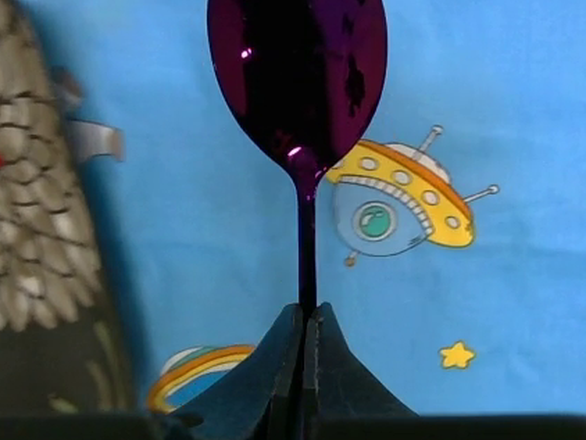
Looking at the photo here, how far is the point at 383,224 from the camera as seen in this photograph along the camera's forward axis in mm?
185

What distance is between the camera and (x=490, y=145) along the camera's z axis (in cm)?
17.2

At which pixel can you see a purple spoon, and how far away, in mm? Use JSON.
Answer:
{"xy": [299, 38], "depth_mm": 121}

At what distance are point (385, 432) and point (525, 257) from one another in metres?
0.17

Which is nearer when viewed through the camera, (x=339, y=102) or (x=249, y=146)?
(x=339, y=102)

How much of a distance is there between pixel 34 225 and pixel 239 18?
124 millimetres

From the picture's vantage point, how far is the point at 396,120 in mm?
174

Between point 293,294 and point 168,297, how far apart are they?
4.8cm

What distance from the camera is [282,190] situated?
189 millimetres

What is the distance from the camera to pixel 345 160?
0.589ft

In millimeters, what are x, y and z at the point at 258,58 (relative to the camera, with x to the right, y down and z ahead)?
(-7, -35, 123)

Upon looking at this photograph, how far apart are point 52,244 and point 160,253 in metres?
0.04

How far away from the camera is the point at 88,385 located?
21.5 centimetres

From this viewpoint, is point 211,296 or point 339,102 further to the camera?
point 211,296

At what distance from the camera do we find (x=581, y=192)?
0.17 m

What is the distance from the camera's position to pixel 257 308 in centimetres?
20.4

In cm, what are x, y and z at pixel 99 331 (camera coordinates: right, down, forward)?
(-7.0, 4.1, 20.3)

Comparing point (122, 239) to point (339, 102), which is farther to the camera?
point (122, 239)
